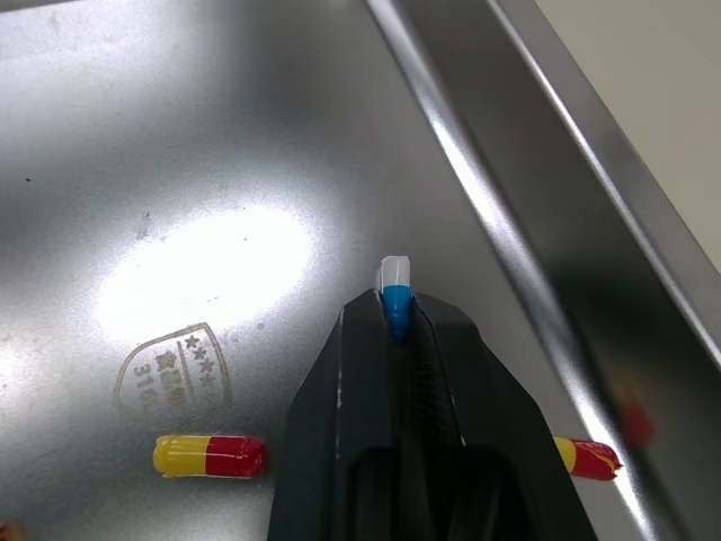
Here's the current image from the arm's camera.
What depth does the camera see the blue-white capsule at column 394, row 290 at?
[A] 10.2 cm [B] 5.8 cm [C] 17.8 cm
A
Tell me the distance between the camera and the surface at column 273, row 398.
[A] 10.4 cm [B] 2.3 cm [C] 1.1 cm [D] 4.9 cm
A
In the actual world, the blue-white capsule at column 394, row 290 is how far from the surface at column 273, row 398?
[A] 3.9 cm [B] 5.9 cm [C] 2.5 cm
A
camera to the surface at column 445, row 259 distance pls
[A] 12.2 cm [B] 6.5 cm
A
Give me the depth of the surface at column 686, row 299.
[A] 13.9 cm [B] 9.2 cm
B
So how far away from us is the surface at column 532, row 367 in this picture?
[A] 19.8 cm [B] 11.4 cm [C] 3.8 cm [D] 6.6 cm
B
If you measured from the camera, would the surface at column 346, row 313 or the surface at column 301, row 228 be closer?
[A] the surface at column 301, row 228 [B] the surface at column 346, row 313
B
